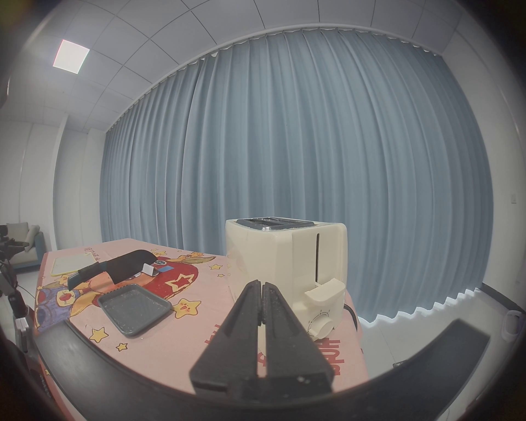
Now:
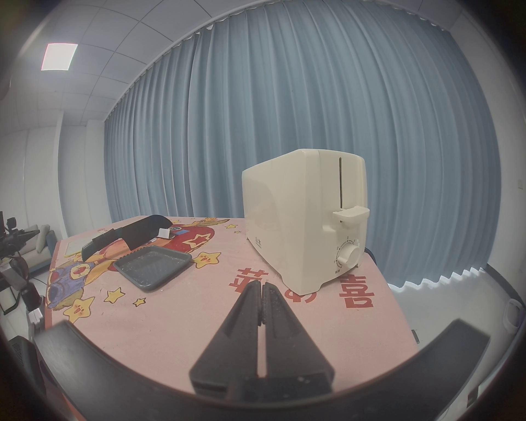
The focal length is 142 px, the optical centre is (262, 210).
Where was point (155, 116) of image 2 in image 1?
[154, 137]
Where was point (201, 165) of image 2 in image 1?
[193, 192]
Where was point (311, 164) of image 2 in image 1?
[283, 250]
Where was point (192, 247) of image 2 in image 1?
[174, 291]
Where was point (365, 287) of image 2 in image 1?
[337, 353]
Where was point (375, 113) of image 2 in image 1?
[366, 148]
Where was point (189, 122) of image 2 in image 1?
[185, 148]
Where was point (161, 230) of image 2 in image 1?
[145, 266]
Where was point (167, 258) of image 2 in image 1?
[148, 302]
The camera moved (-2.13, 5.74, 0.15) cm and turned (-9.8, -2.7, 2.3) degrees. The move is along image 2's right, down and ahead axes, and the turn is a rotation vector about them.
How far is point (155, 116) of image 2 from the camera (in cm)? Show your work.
Same point in image 1: (154, 137)
Lens distortion: too large to triangulate
Depth ≈ 124.4 cm
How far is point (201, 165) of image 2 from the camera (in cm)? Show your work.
Same point in image 1: (193, 192)
Lens distortion: too large to triangulate
Depth ≈ 116.0 cm
